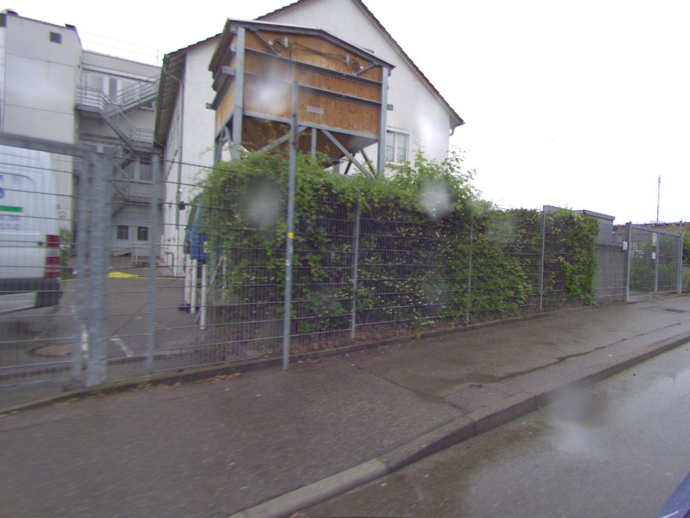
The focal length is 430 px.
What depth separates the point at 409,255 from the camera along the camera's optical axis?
21.5ft

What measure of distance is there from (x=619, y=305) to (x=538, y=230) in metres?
3.71

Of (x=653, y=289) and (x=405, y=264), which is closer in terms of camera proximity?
(x=405, y=264)

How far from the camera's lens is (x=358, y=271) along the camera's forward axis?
5863 mm

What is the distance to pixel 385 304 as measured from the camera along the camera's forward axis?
245 inches

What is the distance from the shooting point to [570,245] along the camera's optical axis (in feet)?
31.8

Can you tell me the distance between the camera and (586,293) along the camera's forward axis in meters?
10.0

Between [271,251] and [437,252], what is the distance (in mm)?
2915

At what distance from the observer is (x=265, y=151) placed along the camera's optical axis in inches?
212

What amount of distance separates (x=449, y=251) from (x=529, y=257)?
2602 millimetres

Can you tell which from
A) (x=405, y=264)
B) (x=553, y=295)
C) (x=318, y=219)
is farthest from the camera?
(x=553, y=295)

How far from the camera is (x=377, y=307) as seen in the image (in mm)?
6062

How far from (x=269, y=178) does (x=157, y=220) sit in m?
1.38

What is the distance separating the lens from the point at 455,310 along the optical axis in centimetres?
704

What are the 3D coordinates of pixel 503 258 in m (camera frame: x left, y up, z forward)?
(-2.95, 0.00, 7.87)

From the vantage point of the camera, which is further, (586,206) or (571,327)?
(586,206)

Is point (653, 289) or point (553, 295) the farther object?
point (653, 289)

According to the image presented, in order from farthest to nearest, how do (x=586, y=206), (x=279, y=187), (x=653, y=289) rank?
(x=653, y=289)
(x=586, y=206)
(x=279, y=187)

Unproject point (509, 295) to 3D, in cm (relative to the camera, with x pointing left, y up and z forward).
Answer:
(-318, -68, 813)

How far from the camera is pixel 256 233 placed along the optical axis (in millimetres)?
5318

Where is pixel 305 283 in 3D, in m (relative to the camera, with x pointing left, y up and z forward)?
(0.49, -0.29, 5.29)

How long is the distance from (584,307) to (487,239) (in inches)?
162

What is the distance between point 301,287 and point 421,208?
91.0 inches
